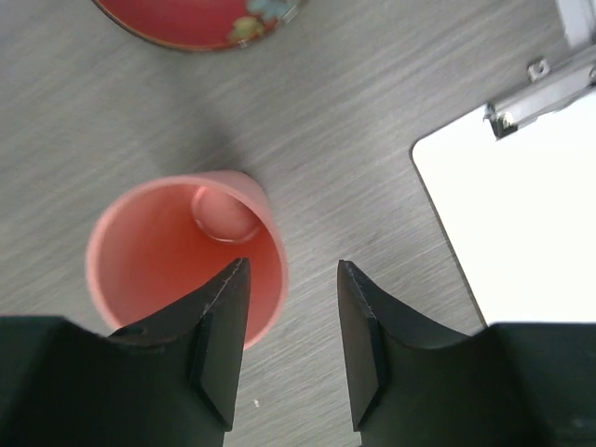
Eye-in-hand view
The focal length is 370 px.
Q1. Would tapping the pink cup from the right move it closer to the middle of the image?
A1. No.

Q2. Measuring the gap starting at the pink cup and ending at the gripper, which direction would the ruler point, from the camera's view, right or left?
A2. Right.

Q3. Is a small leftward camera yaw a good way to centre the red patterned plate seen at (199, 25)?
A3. Yes.

